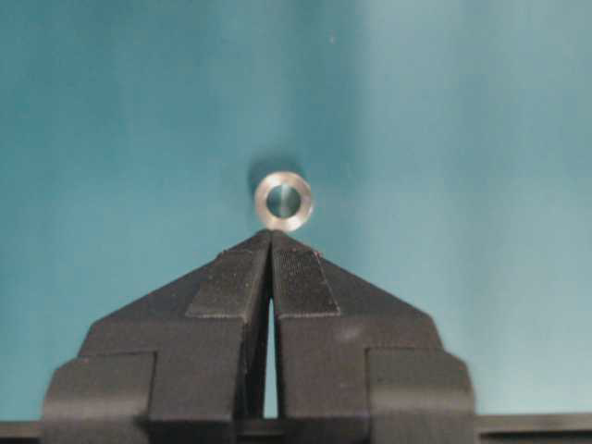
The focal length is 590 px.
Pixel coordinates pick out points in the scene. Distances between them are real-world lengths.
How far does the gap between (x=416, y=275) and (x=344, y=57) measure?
0.320 feet

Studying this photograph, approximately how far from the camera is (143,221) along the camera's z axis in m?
0.25

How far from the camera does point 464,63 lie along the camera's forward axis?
9.84 inches

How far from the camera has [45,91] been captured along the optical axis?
0.805 ft

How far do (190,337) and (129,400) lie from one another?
0.01m

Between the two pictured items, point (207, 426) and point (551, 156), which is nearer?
point (207, 426)

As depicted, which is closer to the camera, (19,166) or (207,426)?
(207,426)

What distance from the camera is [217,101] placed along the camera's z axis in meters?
0.25

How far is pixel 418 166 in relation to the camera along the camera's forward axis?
0.823 feet

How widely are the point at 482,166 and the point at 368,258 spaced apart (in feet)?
0.21

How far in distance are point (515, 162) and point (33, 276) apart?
0.21 meters

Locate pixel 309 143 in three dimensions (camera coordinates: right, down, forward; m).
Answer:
(0.010, -0.032, 0.249)

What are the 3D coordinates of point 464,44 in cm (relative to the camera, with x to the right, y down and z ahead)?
(7.6, -7.4, 25.0)

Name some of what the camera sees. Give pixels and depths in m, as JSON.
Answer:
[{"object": "washer", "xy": [284, 203], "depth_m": 0.251}]

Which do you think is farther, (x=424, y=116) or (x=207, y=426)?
(x=424, y=116)

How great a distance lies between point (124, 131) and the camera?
0.25m

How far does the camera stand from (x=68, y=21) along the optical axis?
0.803 feet

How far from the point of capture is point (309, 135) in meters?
0.25
